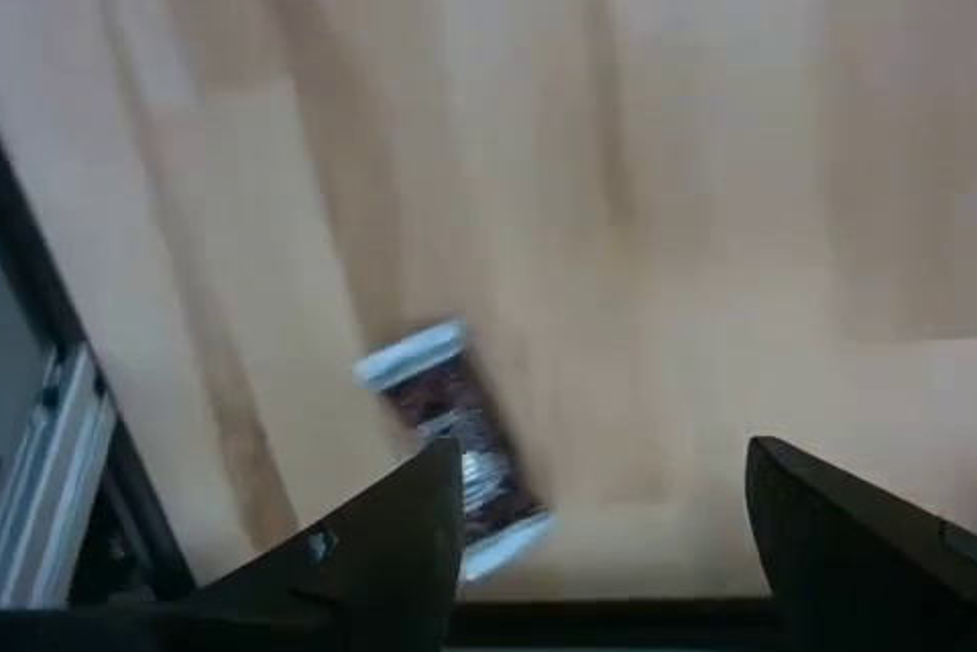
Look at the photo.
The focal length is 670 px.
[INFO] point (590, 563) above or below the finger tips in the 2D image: Below
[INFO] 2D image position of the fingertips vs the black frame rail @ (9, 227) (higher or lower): Lower
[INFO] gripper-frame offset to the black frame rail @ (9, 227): Left by 18.2 centimeters; up by 2.3 centimeters; forward by 10.9 centimeters
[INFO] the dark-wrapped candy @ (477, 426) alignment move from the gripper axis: Left by 3.5 centimeters; down by 3.0 centimeters
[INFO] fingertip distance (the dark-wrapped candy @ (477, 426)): 9.1 centimeters
